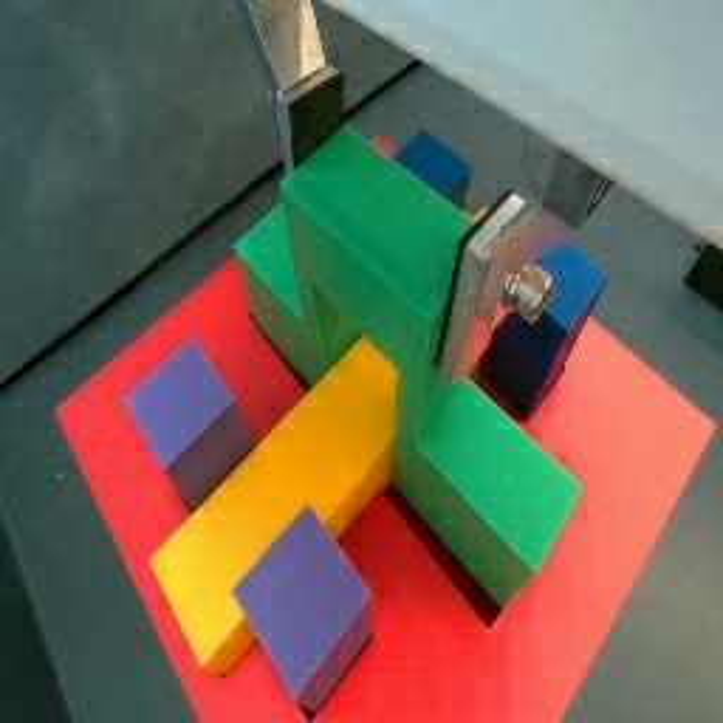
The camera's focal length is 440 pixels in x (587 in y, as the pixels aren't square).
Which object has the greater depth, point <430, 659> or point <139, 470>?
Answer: Point <139, 470>
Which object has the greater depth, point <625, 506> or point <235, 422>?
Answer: Point <625, 506>
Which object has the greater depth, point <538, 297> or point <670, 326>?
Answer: Point <670, 326>
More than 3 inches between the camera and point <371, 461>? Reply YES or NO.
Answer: YES
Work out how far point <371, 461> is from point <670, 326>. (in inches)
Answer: 9.6 inches
